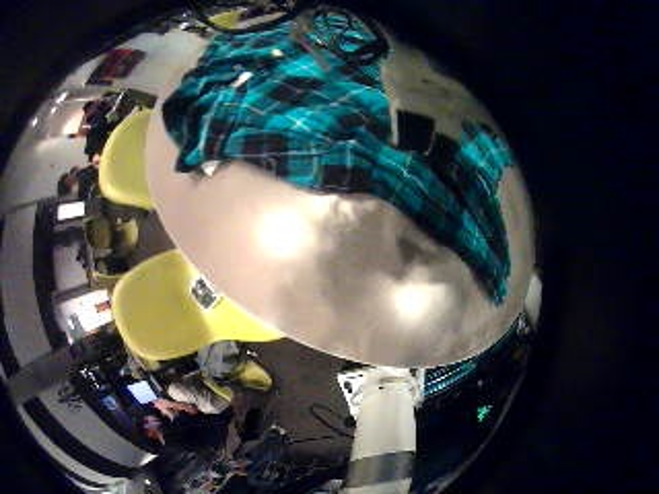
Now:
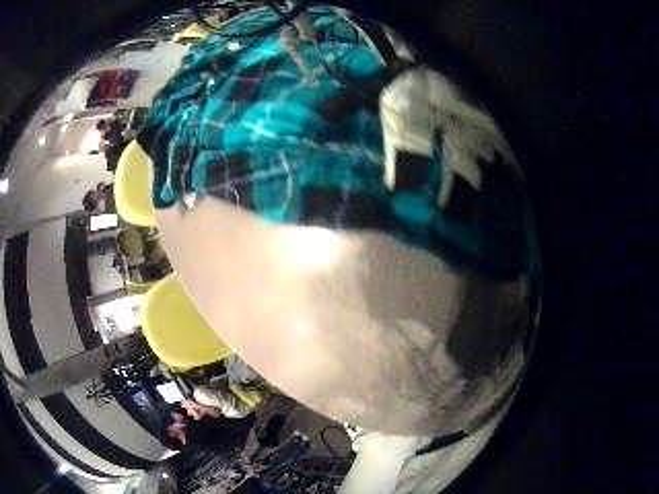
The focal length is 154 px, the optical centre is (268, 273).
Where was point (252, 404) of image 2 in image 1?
[228, 398]
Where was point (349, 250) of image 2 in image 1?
[352, 208]
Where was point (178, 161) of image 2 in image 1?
[212, 131]
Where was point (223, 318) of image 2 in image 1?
[235, 277]
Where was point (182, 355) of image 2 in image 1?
[159, 346]
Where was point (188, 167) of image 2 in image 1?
[223, 137]
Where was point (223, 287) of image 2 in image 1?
[241, 245]
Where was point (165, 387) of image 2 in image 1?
[137, 388]
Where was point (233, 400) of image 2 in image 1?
[209, 395]
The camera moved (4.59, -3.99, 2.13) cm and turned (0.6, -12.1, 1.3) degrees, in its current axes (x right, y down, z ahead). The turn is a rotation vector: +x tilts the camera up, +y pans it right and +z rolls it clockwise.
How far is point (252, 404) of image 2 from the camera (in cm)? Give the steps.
Same point in image 1: (228, 398)
Lens distortion: too large to triangulate
Estimated depth ≈ 91.8 cm
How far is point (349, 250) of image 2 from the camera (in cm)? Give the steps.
Same point in image 1: (352, 208)
Lens distortion: too large to triangulate
Estimated depth ≈ 6.8 cm
